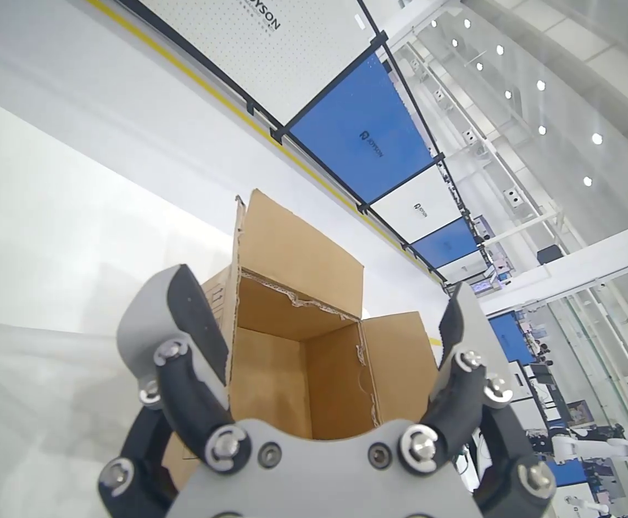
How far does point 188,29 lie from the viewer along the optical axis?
5.500 feet

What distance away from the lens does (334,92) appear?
2145 millimetres

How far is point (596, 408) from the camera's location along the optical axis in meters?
5.406

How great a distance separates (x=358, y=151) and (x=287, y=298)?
2554 millimetres

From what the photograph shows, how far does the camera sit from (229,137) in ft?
6.150

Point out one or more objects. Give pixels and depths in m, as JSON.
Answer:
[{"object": "box", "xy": [297, 310], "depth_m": 0.455}]

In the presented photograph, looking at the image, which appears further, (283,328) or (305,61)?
(305,61)

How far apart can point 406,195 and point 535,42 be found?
24.228 feet

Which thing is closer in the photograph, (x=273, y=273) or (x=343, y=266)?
(x=273, y=273)

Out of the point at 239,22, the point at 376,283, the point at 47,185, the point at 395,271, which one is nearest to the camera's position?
the point at 47,185

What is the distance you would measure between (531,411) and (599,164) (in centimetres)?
675.4

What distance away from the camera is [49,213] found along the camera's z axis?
343 millimetres

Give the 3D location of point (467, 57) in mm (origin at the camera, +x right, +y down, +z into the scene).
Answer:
(4580, -6068, 7538)

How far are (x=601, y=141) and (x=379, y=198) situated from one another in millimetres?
6386

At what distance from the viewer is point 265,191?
191.8 cm

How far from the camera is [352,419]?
18.75 inches

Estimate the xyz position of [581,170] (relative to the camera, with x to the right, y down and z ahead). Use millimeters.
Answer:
(6682, -2248, 5964)

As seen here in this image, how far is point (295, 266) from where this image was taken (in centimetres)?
41.6
